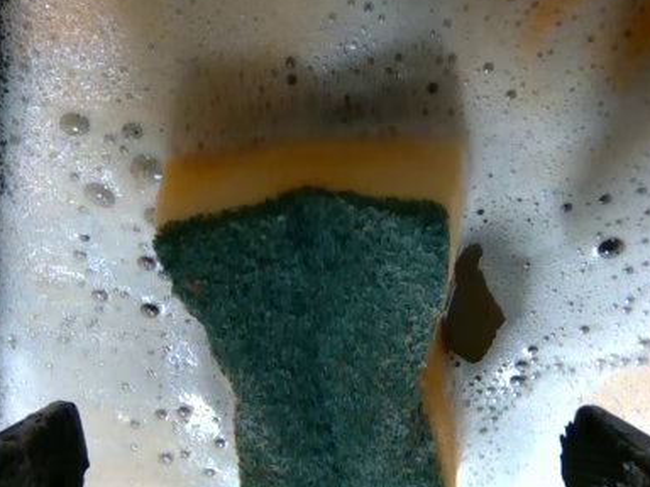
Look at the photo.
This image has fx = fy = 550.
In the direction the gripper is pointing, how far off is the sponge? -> Approx. 1.1 cm
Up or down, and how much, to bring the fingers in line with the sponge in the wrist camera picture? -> 3.4 cm up
